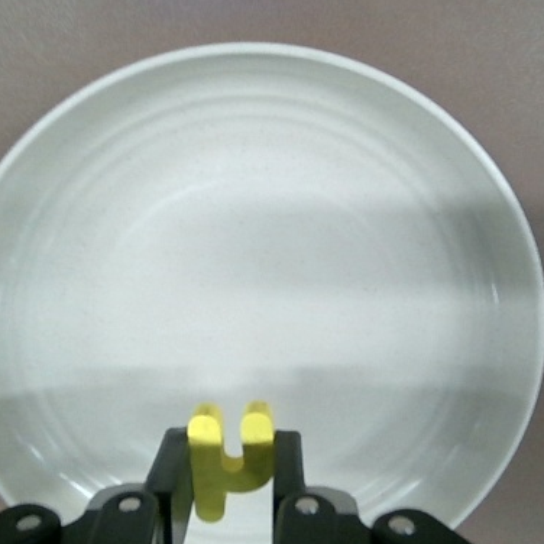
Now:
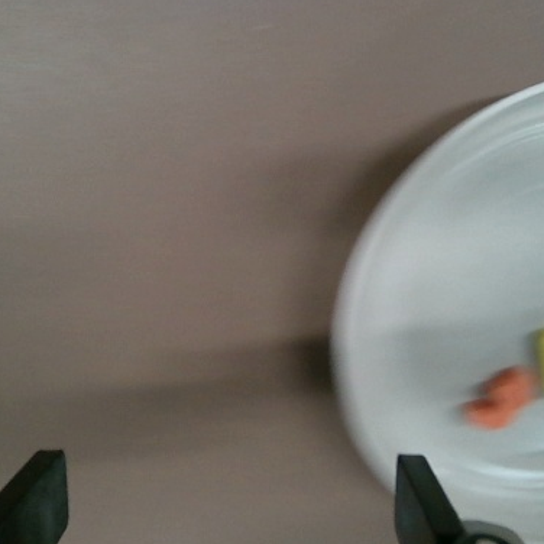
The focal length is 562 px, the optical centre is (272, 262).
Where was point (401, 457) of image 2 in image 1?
on the gripper
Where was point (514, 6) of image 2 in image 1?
out of view
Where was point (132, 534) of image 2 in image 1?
out of view
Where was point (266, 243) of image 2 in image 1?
out of view
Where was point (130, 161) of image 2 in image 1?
out of view
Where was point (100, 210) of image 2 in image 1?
out of view
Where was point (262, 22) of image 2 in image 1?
out of view
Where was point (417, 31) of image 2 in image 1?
out of view
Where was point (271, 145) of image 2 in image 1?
out of view
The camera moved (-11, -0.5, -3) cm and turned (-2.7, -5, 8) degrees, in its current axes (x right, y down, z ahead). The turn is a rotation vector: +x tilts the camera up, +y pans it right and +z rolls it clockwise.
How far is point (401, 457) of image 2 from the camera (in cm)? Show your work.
Match in image 1: it moves with the camera, so can't triangulate
Depth by eye ≈ 14.1 cm
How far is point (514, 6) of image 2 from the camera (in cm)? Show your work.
Match in image 1: out of view, so can't triangulate
Depth by eye ≈ 20.8 cm
